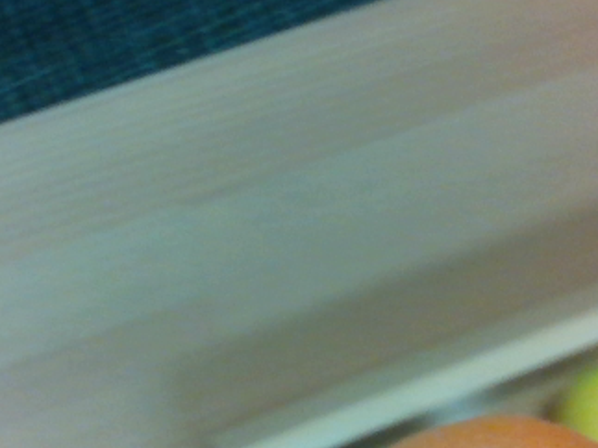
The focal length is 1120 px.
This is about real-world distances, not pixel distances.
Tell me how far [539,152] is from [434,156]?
3.3 centimetres

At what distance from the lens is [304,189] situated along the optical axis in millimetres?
334

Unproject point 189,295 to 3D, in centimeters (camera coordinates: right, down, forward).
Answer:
(-3.2, 2.1, 32.5)

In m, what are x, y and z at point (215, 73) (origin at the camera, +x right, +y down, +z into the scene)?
(-0.025, -0.045, 0.330)

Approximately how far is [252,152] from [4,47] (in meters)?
0.081

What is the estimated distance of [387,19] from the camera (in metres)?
0.341

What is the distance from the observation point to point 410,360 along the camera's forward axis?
1.110 feet

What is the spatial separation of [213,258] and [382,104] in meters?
0.069

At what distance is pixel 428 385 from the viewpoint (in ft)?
1.058

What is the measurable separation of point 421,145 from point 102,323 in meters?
0.109

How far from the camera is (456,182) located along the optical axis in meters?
0.343

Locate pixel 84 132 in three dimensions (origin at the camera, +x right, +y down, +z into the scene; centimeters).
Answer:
(-6.2, -2.6, 32.1)

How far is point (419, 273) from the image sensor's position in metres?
0.340

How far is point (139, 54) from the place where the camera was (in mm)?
336

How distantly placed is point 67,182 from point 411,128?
0.342 feet

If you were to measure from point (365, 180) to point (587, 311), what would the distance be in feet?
0.243

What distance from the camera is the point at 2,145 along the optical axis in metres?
0.317

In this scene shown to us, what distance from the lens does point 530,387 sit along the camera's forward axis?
1.132 ft
